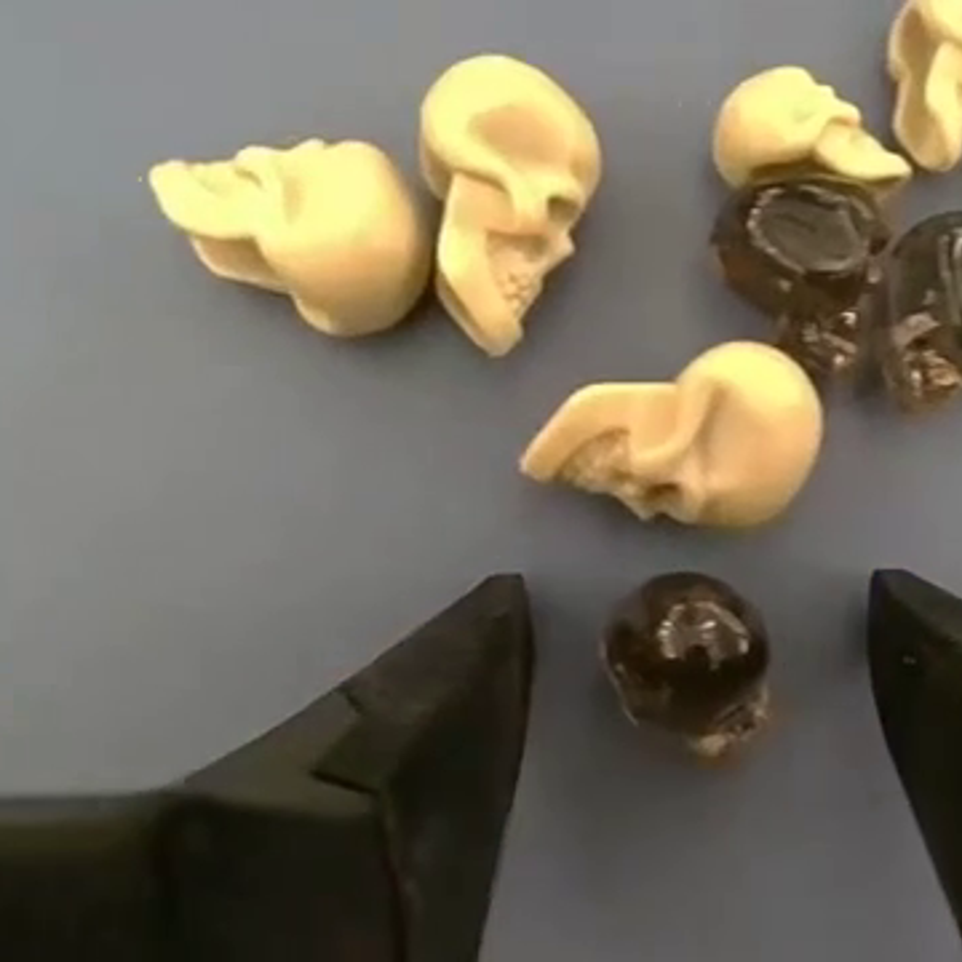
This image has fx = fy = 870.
After rotating the image 180 degrees, would the dark grey skull at (688, 656) be shown lower than the cream skull at (677, 439)?
No
If this photo were rotated 180 degrees, which side would the cream skull at (677, 439) be on, right or left?
Left
